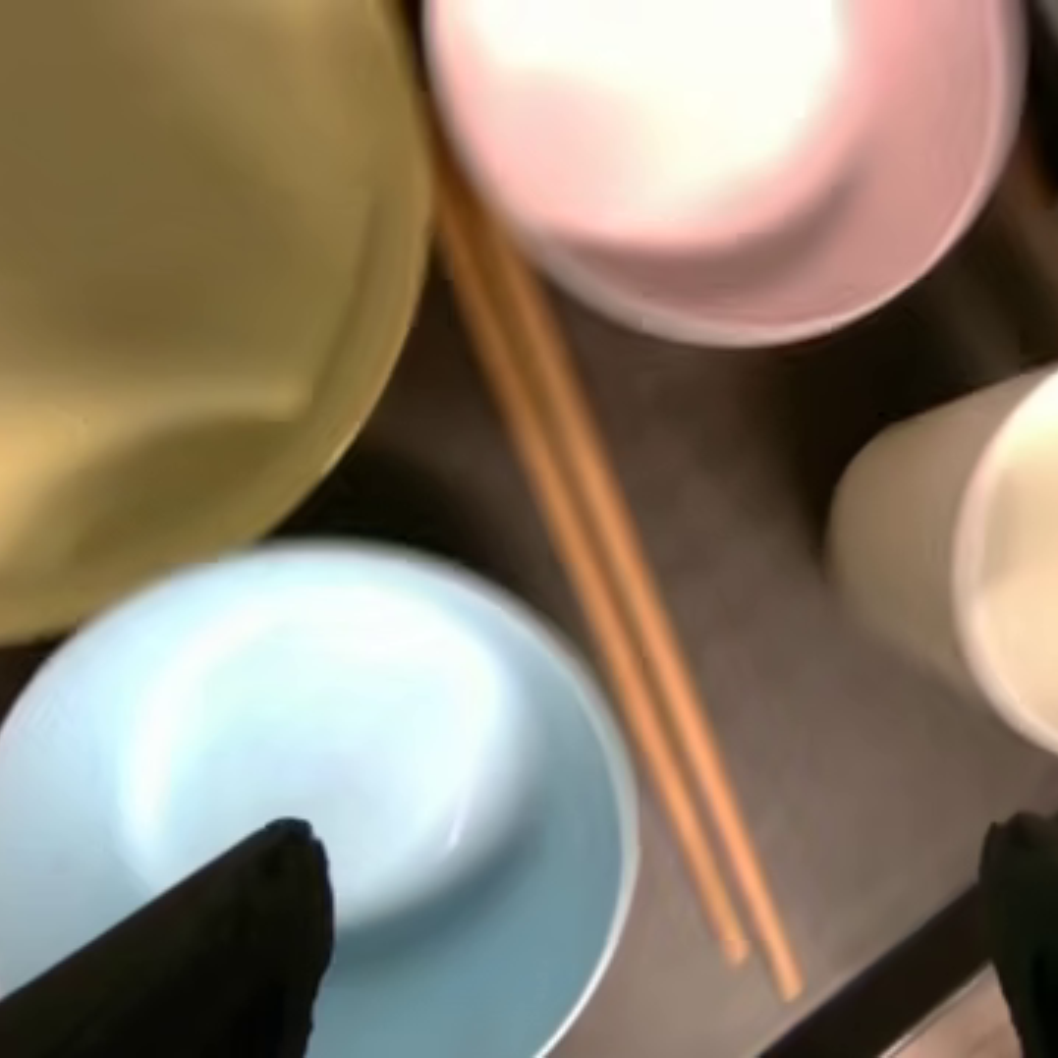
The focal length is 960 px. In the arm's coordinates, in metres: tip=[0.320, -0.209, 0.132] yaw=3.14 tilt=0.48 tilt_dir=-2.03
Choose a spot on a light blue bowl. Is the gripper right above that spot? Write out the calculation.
Light blue bowl: pixel (325, 685)
Going straight down, the gripper lands at: (530, 676)
Gap right in the image ≈ -0.044 m
Gap up in the image ≈ -0.006 m
Image right, in the arm's axes = (cos(yaw), sin(yaw)) = (cos(3.14), sin(3.14)) = (-1.000, 0.002)
Image up, in the arm's axes = (-sin(yaw), cos(yaw)) = (-0.002, -1.000)
Move = gap right × image right + gap up × image up = -0.044 × (-1.000, 0.002) + (-0.006) × (-0.002, -1.000) = (0.044, 0.006) m
New position = tip + move = (0.320, -0.209) + (0.044, 0.006) = (0.364, -0.203) m
Length of the move = √(0.044² + 0.006²) = 0.044 m
Lined up (within 0.02 m)? 0.044 ≥ 0.02, so no
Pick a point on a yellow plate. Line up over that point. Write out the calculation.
Yellow plate: pixel (63, 201)
Going straight down, the gripper lands at: (530, 676)
Gap right in the image ≈ -0.098 m
Gap up in the image ≈ 0.100 m
Image right, in the arm's axes = (cos(yaw), sin(yaw)) = (cos(3.14), sin(3.14)) = (-1.000, 0.002)
Image up, in the arm's axes = (-sin(yaw), cos(yaw)) = (-0.002, -1.000)
Move = gap right × image right + gap up × image up = -0.098 × (-1.000, 0.002) + 0.100 × (-0.002, -1.000) = (0.098, -0.100) m
New position = tip + move = (0.320, -0.209) + (0.098, -0.100) = (0.418, -0.309) m
Length of the move = √(0.098² + (-0.100)²) = 0.140 m
Lined up already (within 0.02 m)? 0.140 ≥ 0.02, so no
